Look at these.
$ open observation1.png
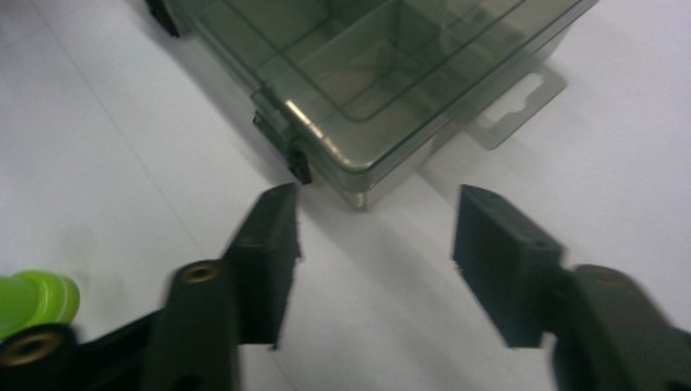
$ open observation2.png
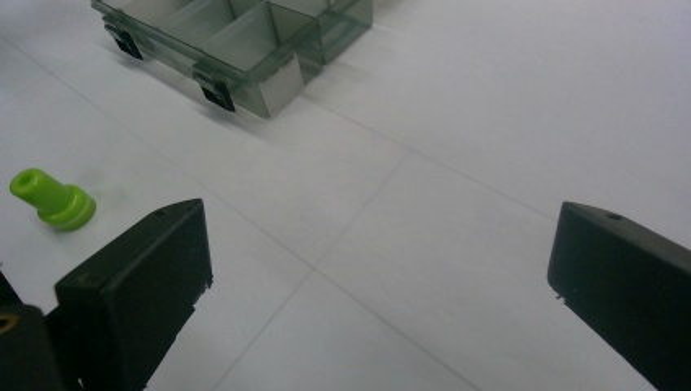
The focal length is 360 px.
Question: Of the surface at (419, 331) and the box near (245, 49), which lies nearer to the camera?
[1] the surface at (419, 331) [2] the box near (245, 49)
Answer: [1]

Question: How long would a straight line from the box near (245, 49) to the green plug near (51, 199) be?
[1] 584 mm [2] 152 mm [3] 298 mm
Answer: [2]

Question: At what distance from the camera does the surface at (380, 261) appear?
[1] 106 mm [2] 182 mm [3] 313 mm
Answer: [2]

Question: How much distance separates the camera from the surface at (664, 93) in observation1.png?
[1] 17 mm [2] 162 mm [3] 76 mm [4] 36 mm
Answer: [2]

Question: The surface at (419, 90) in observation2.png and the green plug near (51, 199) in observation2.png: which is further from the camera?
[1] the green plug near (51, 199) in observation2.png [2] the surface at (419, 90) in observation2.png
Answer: [2]

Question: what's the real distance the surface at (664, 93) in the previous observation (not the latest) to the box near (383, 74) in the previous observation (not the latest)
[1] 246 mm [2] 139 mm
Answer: [2]

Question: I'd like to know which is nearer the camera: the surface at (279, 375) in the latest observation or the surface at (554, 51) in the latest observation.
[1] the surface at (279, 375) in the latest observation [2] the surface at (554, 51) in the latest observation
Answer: [1]

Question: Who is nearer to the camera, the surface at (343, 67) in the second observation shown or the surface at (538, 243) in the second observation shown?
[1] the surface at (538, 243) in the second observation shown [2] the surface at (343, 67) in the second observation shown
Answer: [1]

